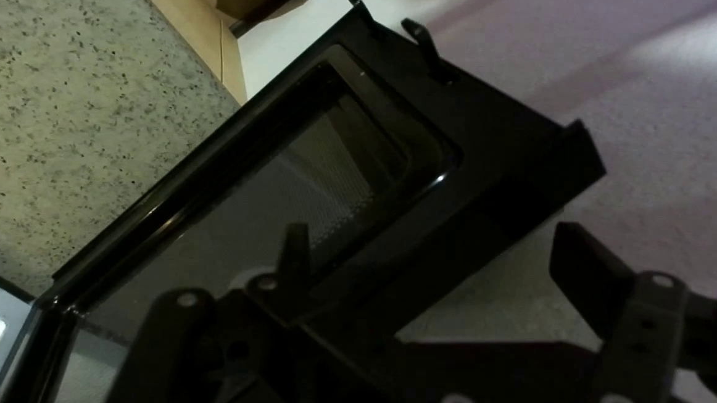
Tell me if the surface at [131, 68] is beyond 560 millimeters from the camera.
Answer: no
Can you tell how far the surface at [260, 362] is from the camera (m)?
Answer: 0.115 meters
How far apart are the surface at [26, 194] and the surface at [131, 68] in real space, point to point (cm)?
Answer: 14.7 centimeters
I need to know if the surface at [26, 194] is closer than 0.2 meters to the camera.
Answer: no
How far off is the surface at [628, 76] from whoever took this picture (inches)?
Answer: 12.3 inches
